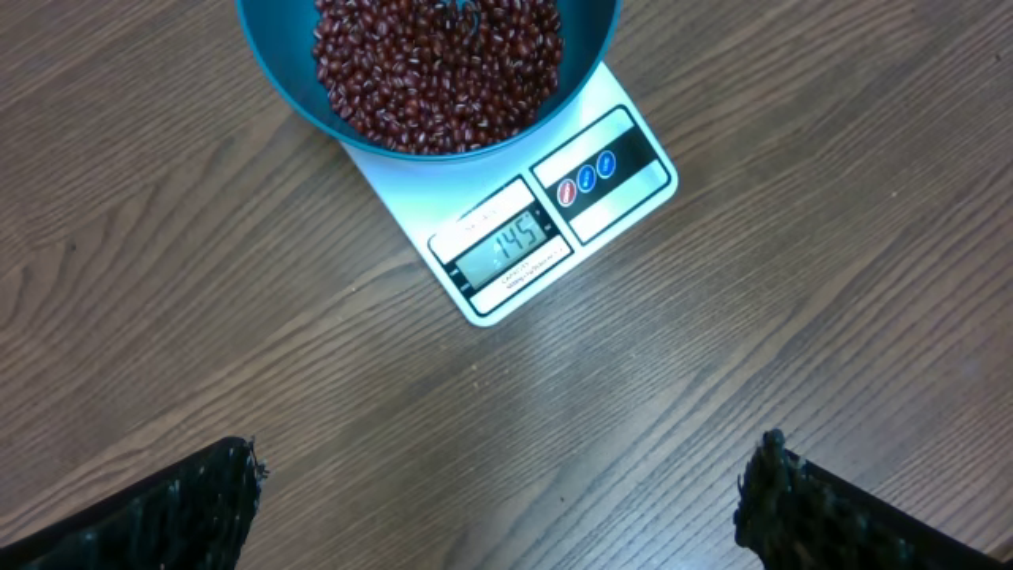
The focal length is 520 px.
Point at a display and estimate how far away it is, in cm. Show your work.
Pixel: (504, 247)
Edge pixels: (466, 275), (536, 225)
Size in pixels = sqrt((536 - 466)^2 + (275 - 225)^2) = 86 px
True size ≈ 5.1 cm
Depth = focal length * true size / size in pixels = 520 * 5.1 / 86 = 30.8 cm
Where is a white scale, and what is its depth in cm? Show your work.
Pixel: (508, 214)
Edge pixels: (412, 241), (624, 91)
Size in pixels = sqrt((624 - 412)^2 + (241 - 91)^2) = 260 px
True size ≈ 15.2 cm
Depth = focal length * true size / size in pixels = 520 * 15.2 / 260 = 30.4 cm
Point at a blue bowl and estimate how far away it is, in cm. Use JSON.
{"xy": [592, 24], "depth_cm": 25.3}
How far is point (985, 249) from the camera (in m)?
0.325
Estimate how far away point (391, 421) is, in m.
0.314
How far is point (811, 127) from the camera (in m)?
0.325
